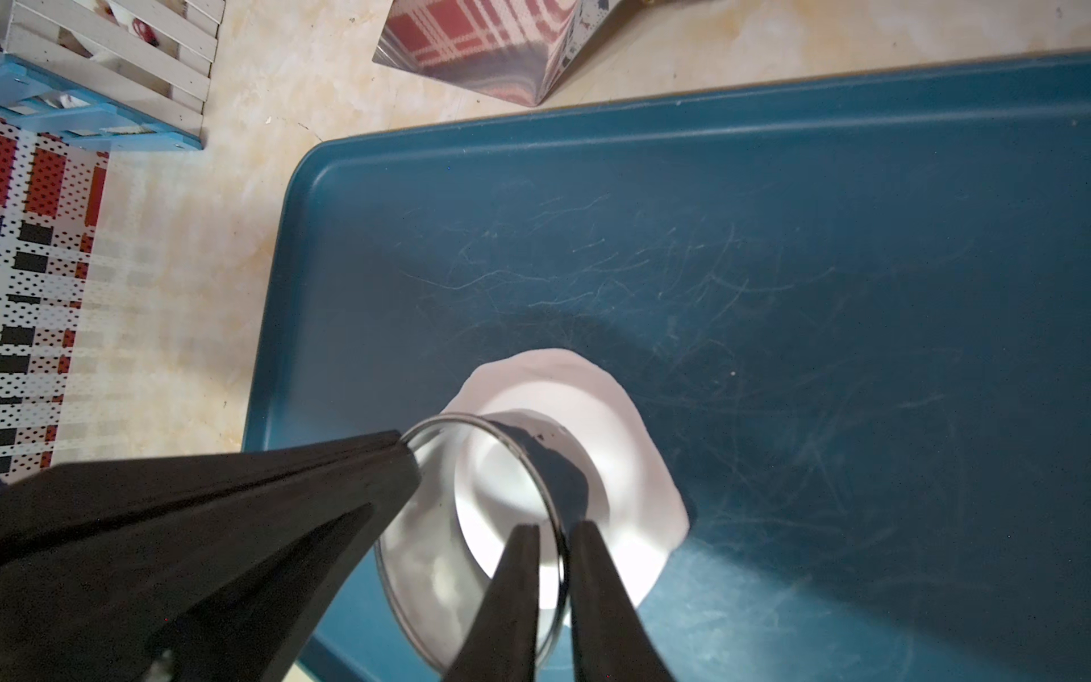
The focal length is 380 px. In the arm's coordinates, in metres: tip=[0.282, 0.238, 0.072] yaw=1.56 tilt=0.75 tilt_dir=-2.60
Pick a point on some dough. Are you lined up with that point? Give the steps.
Dough: pixel (620, 460)
Spot straight below the gripper: (612, 504)
Offset right in the picture ≈ 0.003 m
Offset up in the picture ≈ 0.014 m
Picture right, in the arm's axes = (cos(yaw), sin(yaw)) = (cos(1.56), sin(1.56)) = (0.011, 1.000)
Picture up, in the arm's axes = (-sin(yaw), cos(yaw)) = (-1.000, 0.011)
Move = offset right * picture right + offset up * picture up = 0.003 * (0.011, 1.000) + 0.014 * (-1.000, 0.011) = (-0.014, 0.003) m
New position = tip + move = (0.282, 0.238) + (-0.014, 0.003) = (0.268, 0.241) m
Distance to move = sqrt((-0.014)^2 + 0.003^2) = 0.014 m
Lined up (within 0.02 m)? 0.014 < 0.02, so yes
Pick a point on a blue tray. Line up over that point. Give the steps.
Blue tray: pixel (826, 236)
Spot straight below the gripper: (612, 504)
Offset right in the picture ≈ 0.073 m
Offset up in the picture ≈ 0.085 m
Picture right, in the arm's axes = (cos(yaw), sin(yaw)) = (cos(1.56), sin(1.56)) = (0.011, 1.000)
Picture up, in the arm's axes = (-sin(yaw), cos(yaw)) = (-1.000, 0.011)
Move = offset right * picture right + offset up * picture up = 0.073 * (0.011, 1.000) + 0.085 * (-1.000, 0.011) = (-0.084, 0.074) m
New position = tip + move = (0.282, 0.238) + (-0.084, 0.074) = (0.198, 0.312) m
Distance to move = sqrt((-0.084)^2 + 0.074^2) = 0.112 m
Lined up before moving (within 0.02 m)? 0.112 >= 0.02, so no
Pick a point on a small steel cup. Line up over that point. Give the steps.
Small steel cup: pixel (425, 550)
Spot straight below the gripper: (612, 504)
Offset right in the picture ≈ -0.060 m
Offset up in the picture ≈ -0.015 m
Picture right, in the arm's axes = (cos(yaw), sin(yaw)) = (cos(1.56), sin(1.56)) = (0.011, 1.000)
Picture up, in the arm's axes = (-sin(yaw), cos(yaw)) = (-1.000, 0.011)
Move = offset right * picture right + offset up * picture up = -0.060 * (0.011, 1.000) + (-0.015) * (-1.000, 0.011) = (0.014, -0.060) m
New position = tip + move = (0.282, 0.238) + (0.014, -0.060) = (0.296, 0.178) m
Distance to move = sqrt(0.014^2 + (-0.060)^2) = 0.062 m
Lined up before moving (within 0.02 m)? 0.062 >= 0.02, so no
